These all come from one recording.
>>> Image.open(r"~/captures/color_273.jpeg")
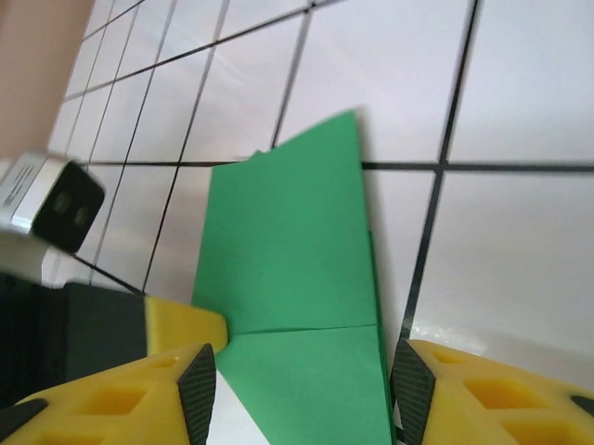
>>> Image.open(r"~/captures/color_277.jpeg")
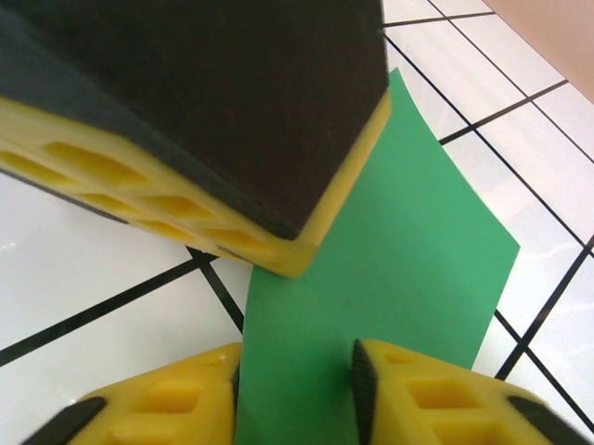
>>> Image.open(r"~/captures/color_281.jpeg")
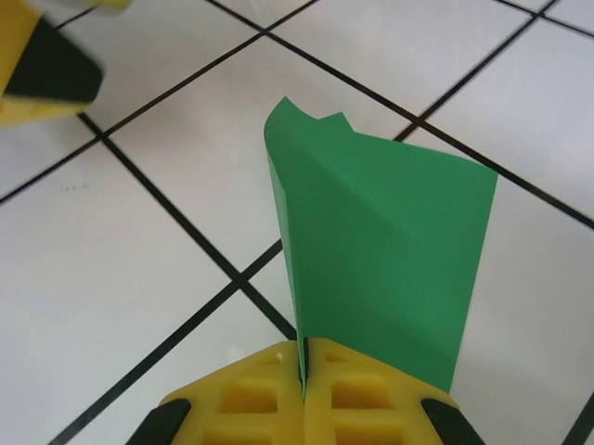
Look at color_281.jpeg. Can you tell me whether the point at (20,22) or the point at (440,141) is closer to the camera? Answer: the point at (20,22)
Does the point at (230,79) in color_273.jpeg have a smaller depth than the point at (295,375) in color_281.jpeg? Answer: no
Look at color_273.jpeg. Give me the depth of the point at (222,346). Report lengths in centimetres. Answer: 17.1 cm
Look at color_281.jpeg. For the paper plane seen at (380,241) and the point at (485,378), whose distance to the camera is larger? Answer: the paper plane seen at (380,241)
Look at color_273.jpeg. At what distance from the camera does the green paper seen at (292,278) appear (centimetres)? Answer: 17.2 cm
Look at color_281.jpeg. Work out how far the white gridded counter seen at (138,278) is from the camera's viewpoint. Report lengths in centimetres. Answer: 13.0 cm
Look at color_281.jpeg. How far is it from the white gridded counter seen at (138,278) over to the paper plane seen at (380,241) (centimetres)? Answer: 8.7 cm
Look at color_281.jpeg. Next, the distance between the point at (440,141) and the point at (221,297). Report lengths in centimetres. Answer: 10.6 cm
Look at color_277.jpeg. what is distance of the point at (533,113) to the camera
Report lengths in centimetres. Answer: 28.3 cm
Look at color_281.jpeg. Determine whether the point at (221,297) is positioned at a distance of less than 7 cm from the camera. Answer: no
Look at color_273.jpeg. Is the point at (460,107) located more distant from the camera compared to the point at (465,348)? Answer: yes
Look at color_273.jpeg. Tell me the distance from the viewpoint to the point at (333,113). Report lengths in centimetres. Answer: 18.7 cm
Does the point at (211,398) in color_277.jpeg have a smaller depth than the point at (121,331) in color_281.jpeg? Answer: yes
